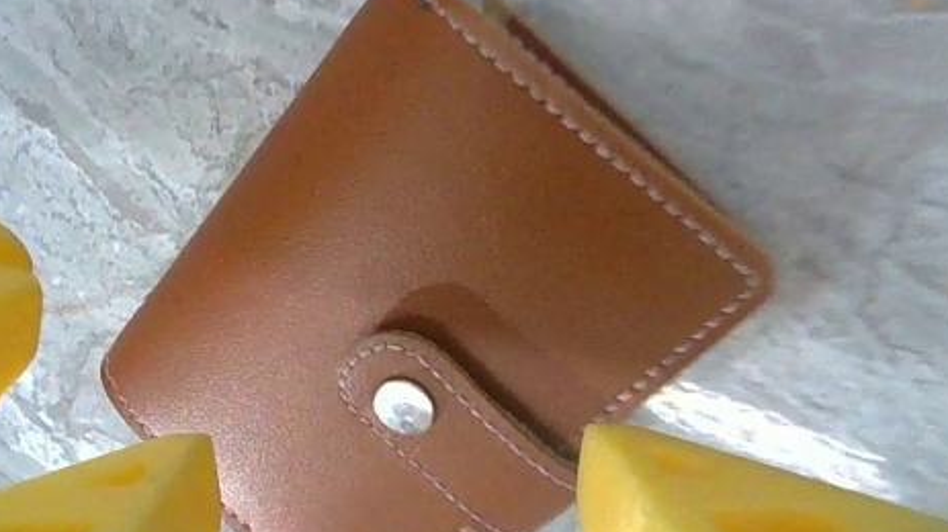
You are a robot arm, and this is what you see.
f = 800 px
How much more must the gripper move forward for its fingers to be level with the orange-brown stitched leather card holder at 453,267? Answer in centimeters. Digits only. 3.3
